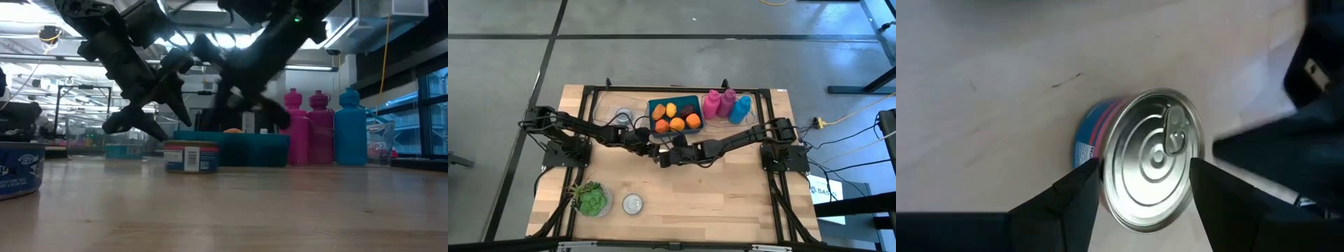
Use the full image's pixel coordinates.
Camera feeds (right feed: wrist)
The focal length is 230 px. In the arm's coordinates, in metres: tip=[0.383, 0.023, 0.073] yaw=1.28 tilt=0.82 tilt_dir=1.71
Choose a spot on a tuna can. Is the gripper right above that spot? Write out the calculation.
Tuna can: at (1151, 168)
Going straight down, the gripper lands at: (1122, 164)
Offset right in the image ~ 0.021 m
Offset up in the image ~ -0.005 m
Image right, in the arm's axes = (cos(yaw), sin(yaw)) = (cos(1.28), sin(1.28)) = (0.287, 0.958)
Image up, in the arm's axes = (-sin(yaw), cos(yaw)) = (-0.958, 0.287)
Move = offset right * image right + offset up * image up = 0.021 * (0.287, 0.958) + (-0.005) * (-0.958, 0.287) = (0.011, 0.019) m
New position = tip + move = (0.383, 0.023) + (0.011, 0.019) = (0.394, 0.042) m
Distance to move = sqrt(0.011**2 + 0.019**2) = 0.022 m
Lined up (within 0.02 m)? 0.022 >= 0.02, so no
